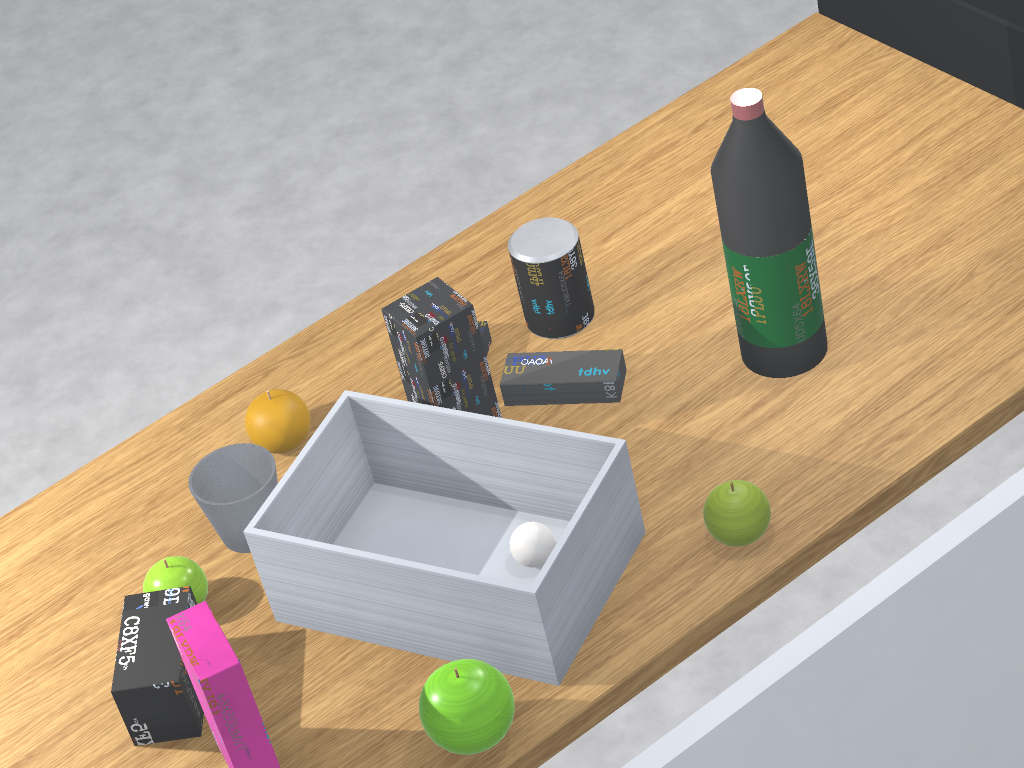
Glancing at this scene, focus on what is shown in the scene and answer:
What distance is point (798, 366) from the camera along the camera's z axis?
7.909 ft

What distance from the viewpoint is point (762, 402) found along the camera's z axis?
2.397 meters

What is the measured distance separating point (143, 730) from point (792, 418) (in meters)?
0.694

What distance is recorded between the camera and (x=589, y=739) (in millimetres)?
3010

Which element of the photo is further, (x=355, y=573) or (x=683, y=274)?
(x=683, y=274)

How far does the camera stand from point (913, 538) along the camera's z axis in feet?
10.388

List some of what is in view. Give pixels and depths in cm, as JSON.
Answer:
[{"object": "bottle", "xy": [768, 243], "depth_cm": 230.9}]

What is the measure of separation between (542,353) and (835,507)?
371mm

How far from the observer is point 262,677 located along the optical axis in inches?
88.18

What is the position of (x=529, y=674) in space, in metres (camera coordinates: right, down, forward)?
(0.016, 0.261, 2.170)

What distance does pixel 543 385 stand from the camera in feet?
7.998

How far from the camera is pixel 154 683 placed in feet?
7.064

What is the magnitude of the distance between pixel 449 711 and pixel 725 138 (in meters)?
0.610

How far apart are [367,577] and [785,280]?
1.665ft

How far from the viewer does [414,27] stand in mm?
4363

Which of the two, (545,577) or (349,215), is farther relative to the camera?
(349,215)

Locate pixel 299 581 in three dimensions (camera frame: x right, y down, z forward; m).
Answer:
(-0.196, 0.182, 2.231)
